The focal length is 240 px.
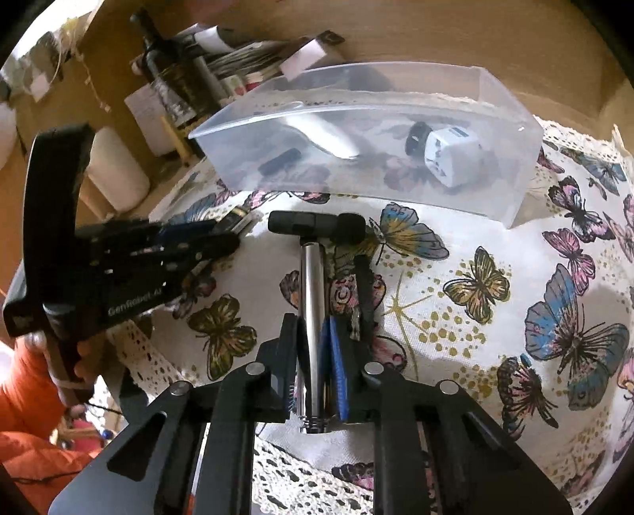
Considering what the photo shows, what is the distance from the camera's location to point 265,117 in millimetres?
137

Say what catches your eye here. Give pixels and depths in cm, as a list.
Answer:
- shiny metal tube (312, 285): 12.5 cm
- white travel adapter (451, 161): 11.5 cm

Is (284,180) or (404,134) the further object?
(284,180)

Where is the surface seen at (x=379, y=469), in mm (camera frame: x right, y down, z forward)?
(17, 51, 42)

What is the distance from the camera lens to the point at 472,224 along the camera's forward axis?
13.4 cm

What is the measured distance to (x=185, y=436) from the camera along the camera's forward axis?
0.160ft

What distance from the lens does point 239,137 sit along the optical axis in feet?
0.526

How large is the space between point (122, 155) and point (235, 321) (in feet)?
1.173

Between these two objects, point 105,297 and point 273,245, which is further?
point 273,245

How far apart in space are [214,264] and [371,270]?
0.115m

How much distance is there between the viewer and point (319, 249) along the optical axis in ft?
0.450

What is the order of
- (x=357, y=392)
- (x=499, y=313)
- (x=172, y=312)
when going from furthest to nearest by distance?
(x=172, y=312)
(x=499, y=313)
(x=357, y=392)

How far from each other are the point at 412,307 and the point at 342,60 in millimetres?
365

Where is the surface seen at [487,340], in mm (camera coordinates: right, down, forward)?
(88, 39, 94)

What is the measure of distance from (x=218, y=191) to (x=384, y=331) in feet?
0.694

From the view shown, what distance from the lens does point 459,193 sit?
130 millimetres

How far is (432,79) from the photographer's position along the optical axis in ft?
0.601

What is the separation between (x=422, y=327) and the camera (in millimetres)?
110
